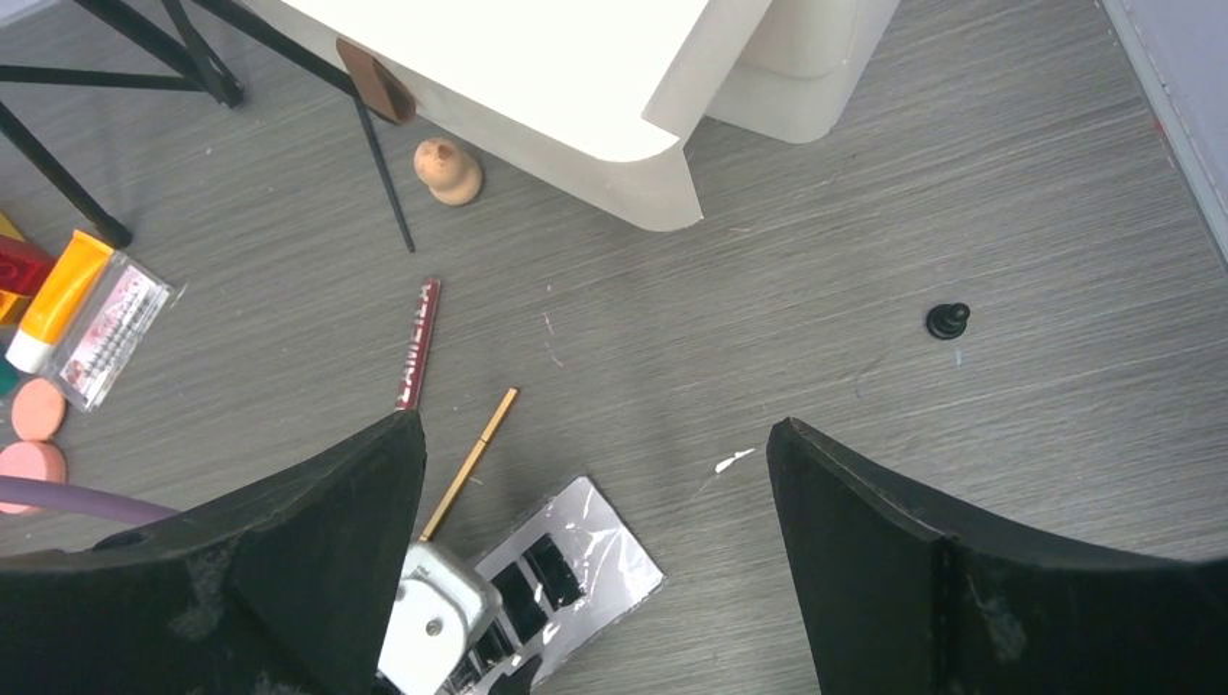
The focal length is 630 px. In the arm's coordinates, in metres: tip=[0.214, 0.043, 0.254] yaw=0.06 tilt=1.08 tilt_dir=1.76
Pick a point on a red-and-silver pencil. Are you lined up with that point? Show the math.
Red-and-silver pencil: at (427, 296)
Spot straight below the gripper: (694, 459)
Error right in the image ≈ -0.179 m
Error up in the image ≈ 0.112 m
Image right, in the arm's axes = (cos(yaw), sin(yaw)) = (cos(0.06), sin(0.06)) = (0.998, 0.060)
Image up, in the arm's axes = (-sin(yaw), cos(yaw)) = (-0.060, 0.998)
Move = error right * image right + error up * image up = -0.179 * (0.998, 0.060) + 0.112 * (-0.060, 0.998) = (-0.185, 0.101) m
Goal = tip + move = (0.214, 0.043) + (-0.185, 0.101) = (0.029, 0.144) m
Length of the move = sqrt((-0.185)^2 + 0.101^2) = 0.211 m
Lined up (within 0.02 m)? 0.211 >= 0.02, so no
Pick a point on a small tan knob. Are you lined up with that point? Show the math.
Small tan knob: at (449, 173)
Spot straight below the gripper: (694, 459)
Error right in the image ≈ -0.150 m
Error up in the image ≈ 0.185 m
Image right, in the arm's axes = (cos(yaw), sin(yaw)) = (cos(0.06), sin(0.06)) = (0.998, 0.060)
Image up, in the arm's axes = (-sin(yaw), cos(yaw)) = (-0.060, 0.998)
Move = error right * image right + error up * image up = -0.150 * (0.998, 0.060) + 0.185 * (-0.060, 0.998) = (-0.161, 0.176) m
Goal = tip + move = (0.214, 0.043) + (-0.161, 0.176) = (0.053, 0.219) m
Length of the move = sqrt((-0.161)^2 + 0.176^2) = 0.239 m
Lined up (within 0.02 m)? 0.239 >= 0.02, so no
